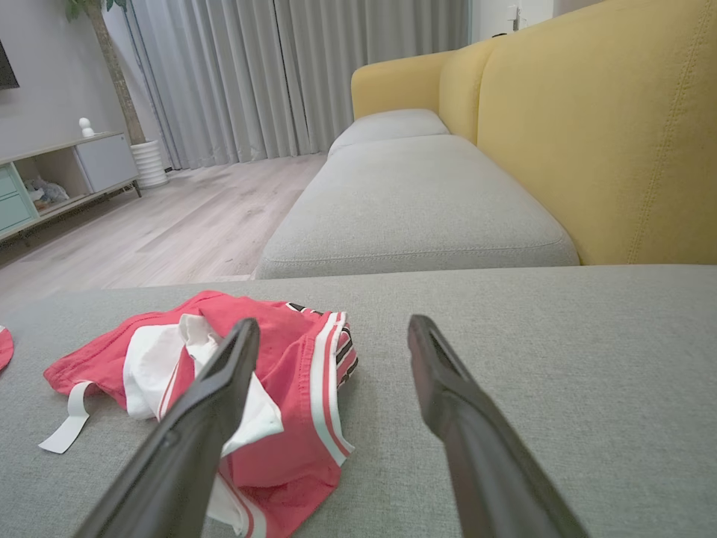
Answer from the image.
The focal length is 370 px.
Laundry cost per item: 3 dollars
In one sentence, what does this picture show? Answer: It shows a gripper over a grey and yellow sofa with a crumpled red and white piece of clothing on it, in a room with grey curtains.
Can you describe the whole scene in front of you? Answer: I'm looking across a grey sofa seat with a crumpled red and white garment lying on it, between the two dark fingers of a gripper. The sofa has a yellow backrest that runs along the right side. Behind it are a pale wooden floor, long grey curtains, a low cabinet and a plant in a white pot.
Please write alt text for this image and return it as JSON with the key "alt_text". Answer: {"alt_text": "A crumpled red and white garment on a grey sofa with a yellow backrest, seen between two gripper fingers"}
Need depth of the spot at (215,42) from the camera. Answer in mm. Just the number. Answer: 3390
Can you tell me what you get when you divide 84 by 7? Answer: 84 divided by 7 is 12.
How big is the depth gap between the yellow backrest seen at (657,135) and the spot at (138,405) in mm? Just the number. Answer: 241
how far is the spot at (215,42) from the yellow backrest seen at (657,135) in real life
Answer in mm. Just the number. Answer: 3841
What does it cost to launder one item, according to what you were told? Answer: It costs 3 dollars per item.
